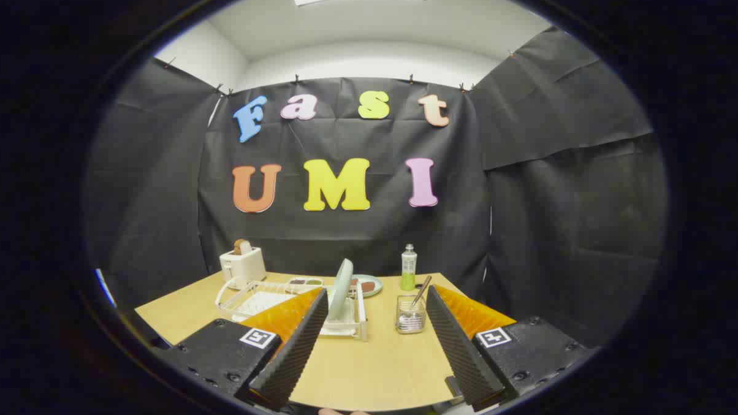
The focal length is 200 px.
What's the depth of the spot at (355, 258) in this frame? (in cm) 102.2
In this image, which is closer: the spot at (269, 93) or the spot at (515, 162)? spot at (515, 162)
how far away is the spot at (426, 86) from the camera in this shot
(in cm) 113.9
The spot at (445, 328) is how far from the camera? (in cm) 8.6
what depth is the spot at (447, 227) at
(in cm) 106.3
